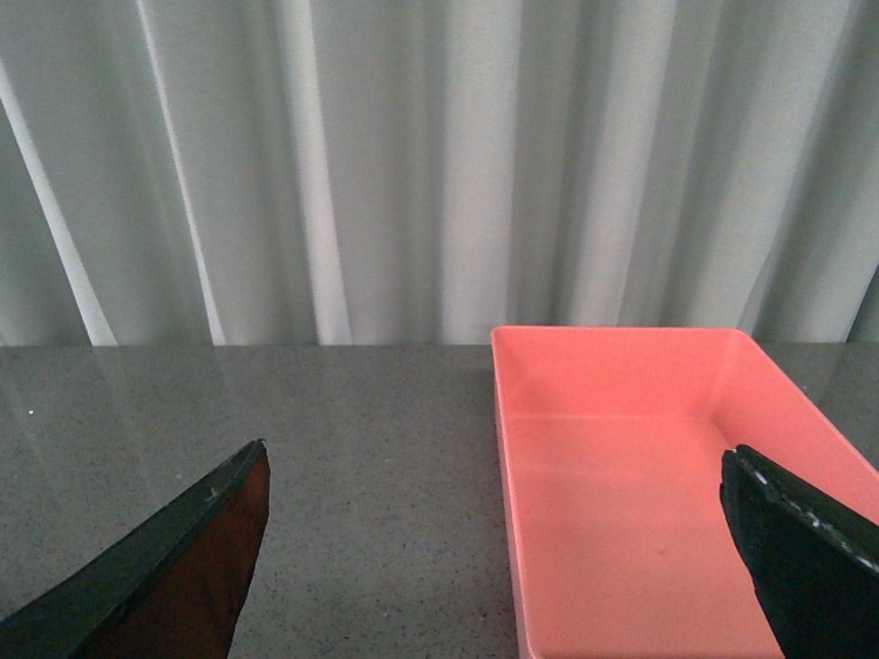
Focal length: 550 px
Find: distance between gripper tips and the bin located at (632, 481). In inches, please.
approx. 17.5 inches

